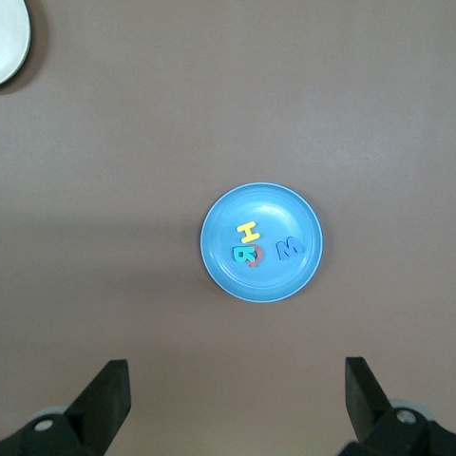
The photo places the blue plate at a depth of 61 cm.
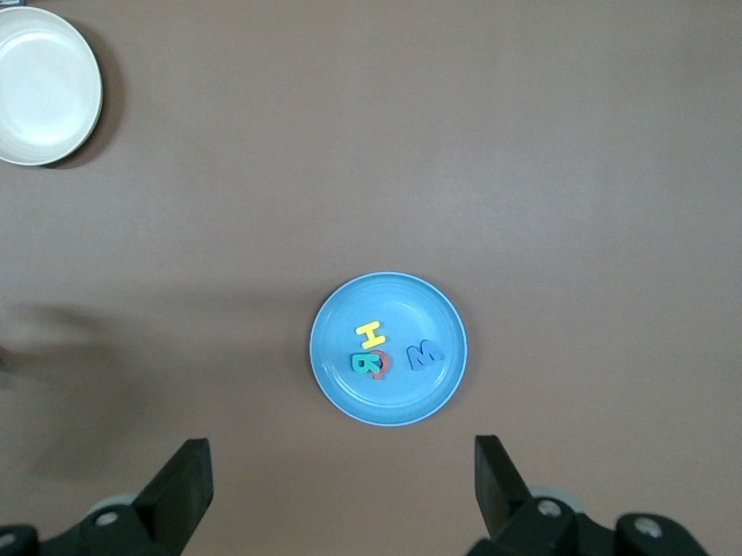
The photo places the blue plate at a depth of 58 cm.
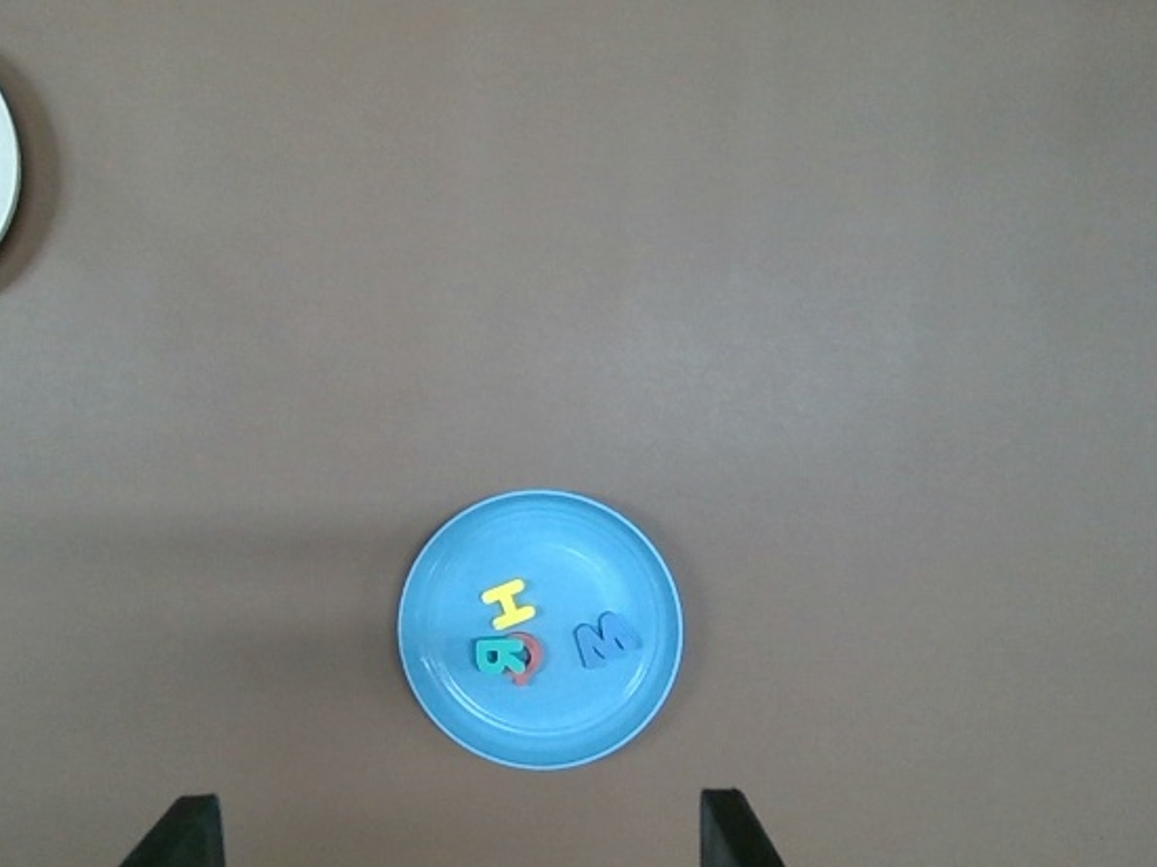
The photo places the blue plate at a depth of 58 cm.
